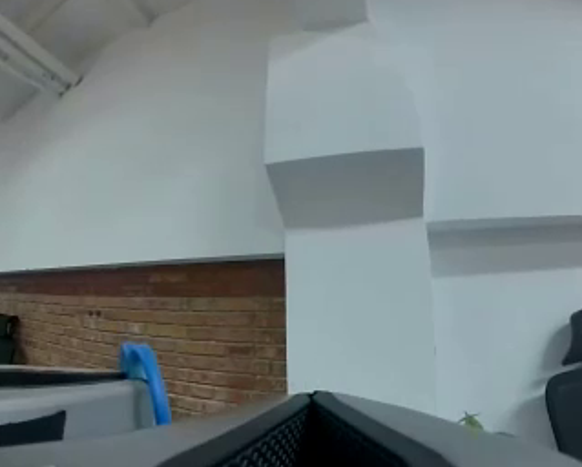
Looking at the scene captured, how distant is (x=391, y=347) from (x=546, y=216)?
61.6cm

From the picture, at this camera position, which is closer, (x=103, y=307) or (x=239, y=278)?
(x=239, y=278)

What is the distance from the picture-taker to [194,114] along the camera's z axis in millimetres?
1136

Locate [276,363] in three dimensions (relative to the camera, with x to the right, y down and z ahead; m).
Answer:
(-0.058, 0.464, 0.914)

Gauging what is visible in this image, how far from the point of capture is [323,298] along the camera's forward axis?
0.734m

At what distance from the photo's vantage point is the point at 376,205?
2.355ft

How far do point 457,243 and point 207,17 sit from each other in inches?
68.03

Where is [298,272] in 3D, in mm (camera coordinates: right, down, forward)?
(20, 111, 774)

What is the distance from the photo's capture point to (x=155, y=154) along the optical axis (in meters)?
1.139

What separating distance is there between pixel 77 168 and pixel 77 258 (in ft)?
1.720

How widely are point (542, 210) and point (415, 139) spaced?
1.538 ft

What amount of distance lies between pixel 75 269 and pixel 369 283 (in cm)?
138.8

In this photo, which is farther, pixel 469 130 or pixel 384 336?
pixel 469 130

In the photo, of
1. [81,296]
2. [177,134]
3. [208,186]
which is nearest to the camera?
[208,186]

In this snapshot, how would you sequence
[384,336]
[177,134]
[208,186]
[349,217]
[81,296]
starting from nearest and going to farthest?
[384,336] < [349,217] < [208,186] < [177,134] < [81,296]

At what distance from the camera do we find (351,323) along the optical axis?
695mm

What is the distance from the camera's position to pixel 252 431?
0.225ft

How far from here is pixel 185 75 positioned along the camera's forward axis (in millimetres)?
1238

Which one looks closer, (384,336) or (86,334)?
(384,336)

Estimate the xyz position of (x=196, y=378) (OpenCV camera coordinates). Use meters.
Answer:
(-0.389, 0.569, 0.985)

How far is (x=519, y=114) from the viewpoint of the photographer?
723 millimetres

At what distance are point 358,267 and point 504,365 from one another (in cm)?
61.0

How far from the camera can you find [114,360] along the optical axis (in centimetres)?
112.2
